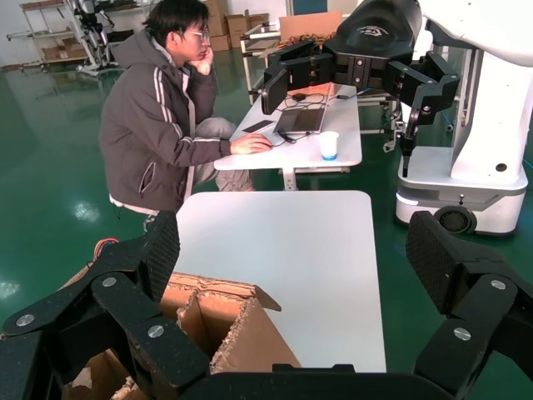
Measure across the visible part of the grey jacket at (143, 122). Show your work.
Physical size ≈ 48.8 cm
Opposite edges: (100, 131), (212, 109)
Size in the image = sqrt((212 - 100)^2 + (131 - 109)^2) = 114 px
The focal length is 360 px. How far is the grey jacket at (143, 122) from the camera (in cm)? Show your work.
Distance from the camera = focal length * physical size / size in the image = 360 * 48.8 / 114 = 154.1 cm
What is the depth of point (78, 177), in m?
3.010
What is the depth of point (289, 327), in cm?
71.5
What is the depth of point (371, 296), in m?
0.754
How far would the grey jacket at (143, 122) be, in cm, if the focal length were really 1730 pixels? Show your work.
Distance from the camera = focal length * physical size / size in the image = 1730 * 48.8 / 114 = 740.6 cm
